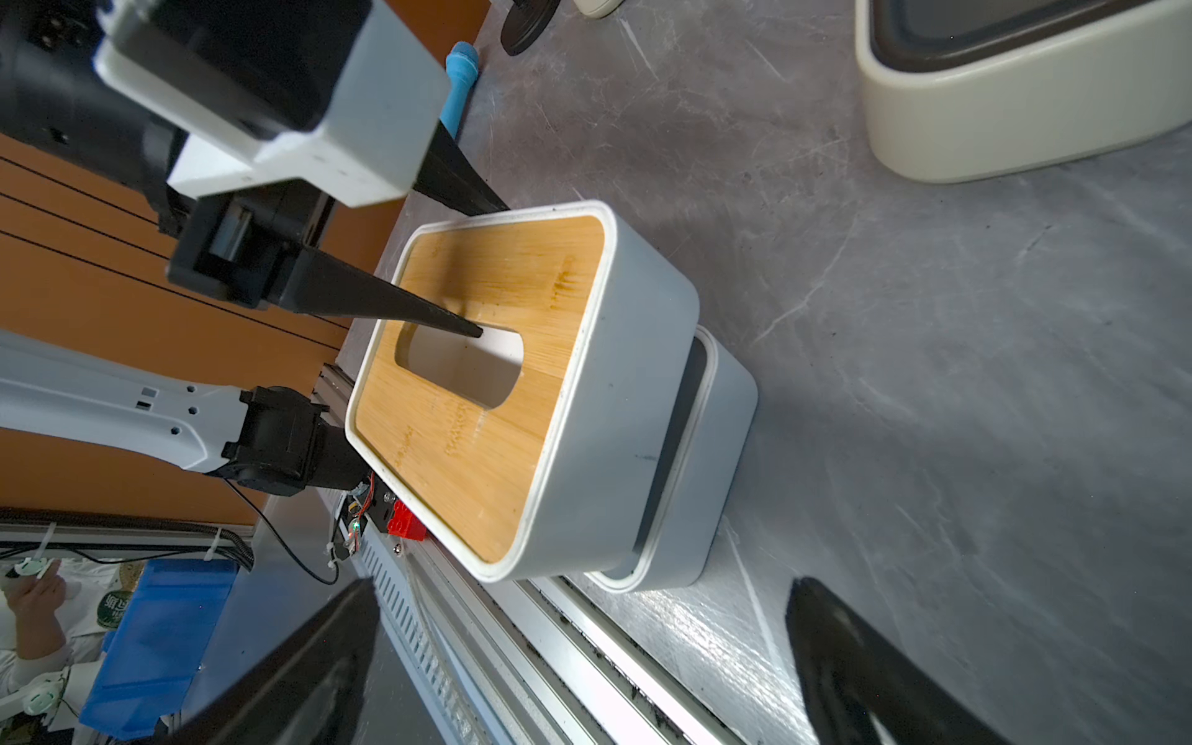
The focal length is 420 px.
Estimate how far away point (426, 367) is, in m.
0.212
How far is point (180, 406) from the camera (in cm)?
34.9
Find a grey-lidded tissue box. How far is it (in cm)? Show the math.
Location: (703, 464)
Opposite edges: (639, 590), (736, 360)
Size in the image = √((736 − 639)² + (590 − 360)²) = 250 px
Physical size ≈ 11.2 cm
Distance from the camera = focal length × physical size / size in the image = 420 × 11.2 / 250 = 18.8 cm
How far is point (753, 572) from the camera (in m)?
0.212
